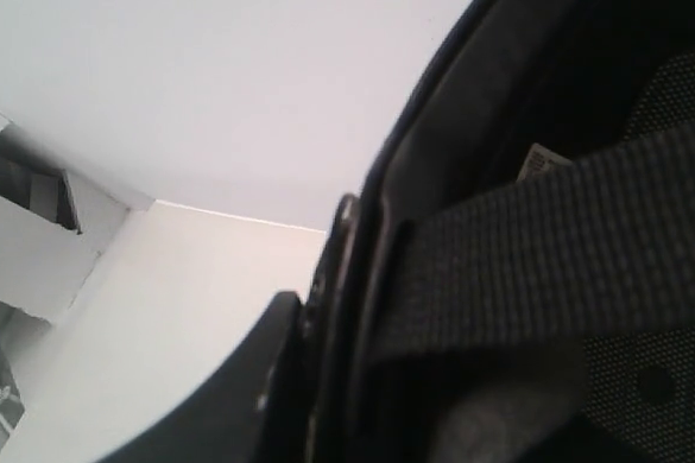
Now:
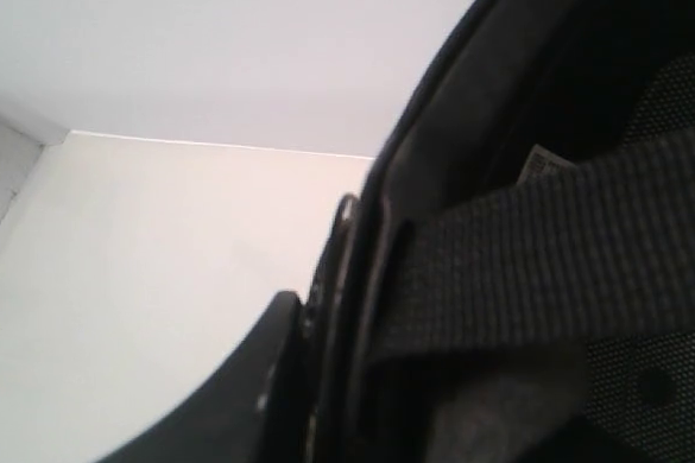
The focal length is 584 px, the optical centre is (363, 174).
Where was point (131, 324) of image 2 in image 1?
hidden
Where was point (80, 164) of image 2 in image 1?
[161, 230]
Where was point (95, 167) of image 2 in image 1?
[175, 235]
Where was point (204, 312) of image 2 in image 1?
hidden
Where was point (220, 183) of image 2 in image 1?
[291, 262]
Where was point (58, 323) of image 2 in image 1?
[130, 389]
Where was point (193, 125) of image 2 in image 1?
[268, 204]
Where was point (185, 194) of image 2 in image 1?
[257, 269]
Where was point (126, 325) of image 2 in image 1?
hidden
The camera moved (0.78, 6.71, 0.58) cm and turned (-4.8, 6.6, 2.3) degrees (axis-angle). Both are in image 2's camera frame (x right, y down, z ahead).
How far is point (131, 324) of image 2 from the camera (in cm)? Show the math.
Match in image 1: hidden, so can't triangulate
Depth by eye ~ 109.6 cm
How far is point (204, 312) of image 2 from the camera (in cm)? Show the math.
Match in image 1: hidden, so can't triangulate
Depth by eye ~ 100.9 cm
